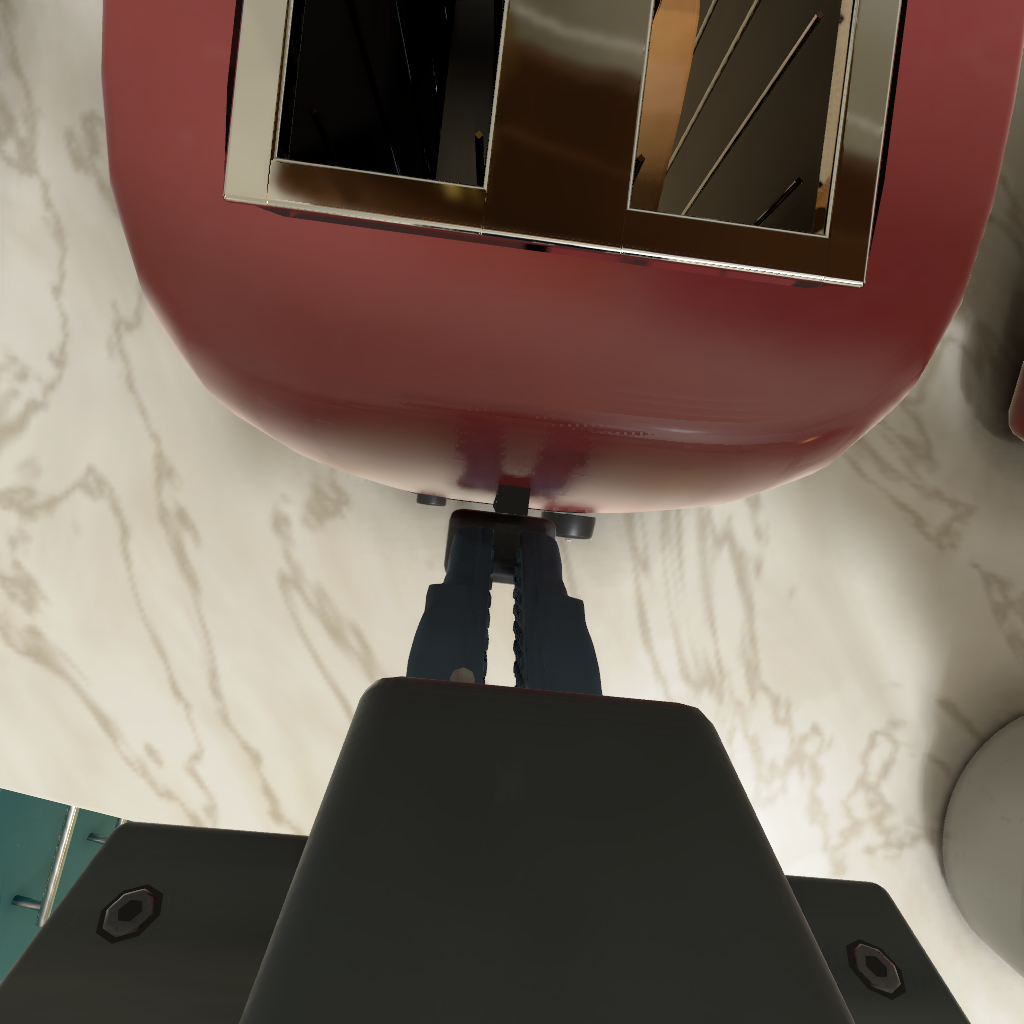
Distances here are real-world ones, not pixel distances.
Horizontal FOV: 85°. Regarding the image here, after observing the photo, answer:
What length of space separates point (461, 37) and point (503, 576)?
0.664ft

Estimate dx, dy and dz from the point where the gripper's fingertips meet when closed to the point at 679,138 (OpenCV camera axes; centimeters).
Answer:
(5.8, -13.8, 1.8)

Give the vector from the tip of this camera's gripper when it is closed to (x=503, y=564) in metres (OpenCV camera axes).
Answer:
(0.000, 0.003, 0.003)

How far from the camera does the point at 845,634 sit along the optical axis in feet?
0.948

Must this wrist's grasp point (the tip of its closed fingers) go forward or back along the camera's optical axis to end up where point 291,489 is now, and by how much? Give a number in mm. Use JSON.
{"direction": "forward", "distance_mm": 108}

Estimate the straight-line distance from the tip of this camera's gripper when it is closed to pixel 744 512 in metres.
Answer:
0.169

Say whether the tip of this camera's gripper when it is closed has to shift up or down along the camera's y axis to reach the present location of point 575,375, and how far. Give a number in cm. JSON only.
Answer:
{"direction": "up", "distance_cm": 3.5}

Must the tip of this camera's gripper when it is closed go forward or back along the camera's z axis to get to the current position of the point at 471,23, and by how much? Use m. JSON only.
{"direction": "forward", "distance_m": 0.041}

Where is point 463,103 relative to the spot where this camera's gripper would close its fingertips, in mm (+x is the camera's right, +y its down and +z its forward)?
(-16, -167, 41)

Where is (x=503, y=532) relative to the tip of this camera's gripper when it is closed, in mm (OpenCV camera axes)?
(0, -7, 3)

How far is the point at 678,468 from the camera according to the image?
0.326 feet

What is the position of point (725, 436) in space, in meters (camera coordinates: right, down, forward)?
(0.035, -0.013, 0.092)

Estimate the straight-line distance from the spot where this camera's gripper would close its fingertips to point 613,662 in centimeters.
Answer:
14.3

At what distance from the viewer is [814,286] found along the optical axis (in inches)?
3.63

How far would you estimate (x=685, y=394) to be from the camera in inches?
3.57

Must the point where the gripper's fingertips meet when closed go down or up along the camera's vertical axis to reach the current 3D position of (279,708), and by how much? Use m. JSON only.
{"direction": "down", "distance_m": 0.085}

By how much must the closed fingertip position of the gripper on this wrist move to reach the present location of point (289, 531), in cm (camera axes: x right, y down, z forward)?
(-10.8, -0.3, 10.8)

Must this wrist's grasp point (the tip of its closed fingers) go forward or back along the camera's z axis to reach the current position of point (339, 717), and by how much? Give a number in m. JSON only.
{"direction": "forward", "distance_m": 0.111}
